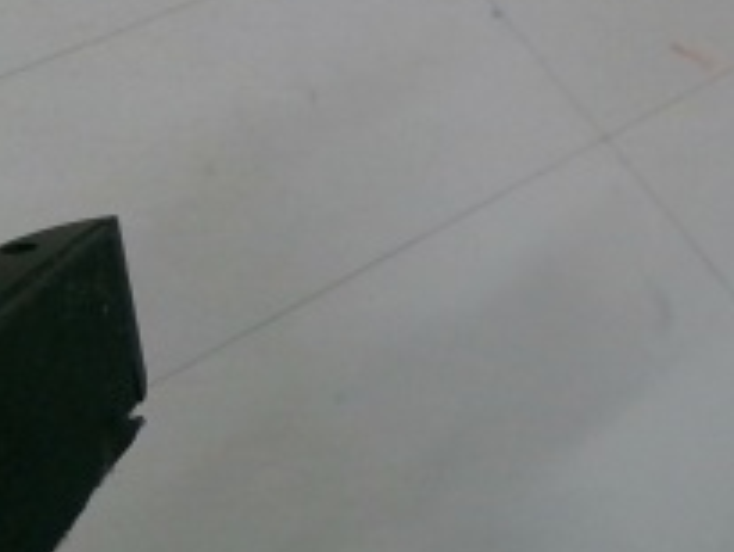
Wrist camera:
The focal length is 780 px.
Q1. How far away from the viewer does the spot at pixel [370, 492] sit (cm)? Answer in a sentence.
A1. The spot at pixel [370, 492] has a depth from the camera of 16.3 cm.

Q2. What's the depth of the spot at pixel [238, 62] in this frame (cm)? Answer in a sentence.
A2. Along the camera's viewing axis, the spot at pixel [238, 62] is 21.3 cm out.

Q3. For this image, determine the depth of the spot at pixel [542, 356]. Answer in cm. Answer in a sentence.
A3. The spot at pixel [542, 356] is at a depth of 17.6 cm.

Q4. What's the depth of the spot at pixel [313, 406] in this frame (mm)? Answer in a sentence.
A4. The z-distance from the camera to the spot at pixel [313, 406] is 171 mm.

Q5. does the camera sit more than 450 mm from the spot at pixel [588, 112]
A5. no

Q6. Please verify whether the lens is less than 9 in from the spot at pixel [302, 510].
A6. yes

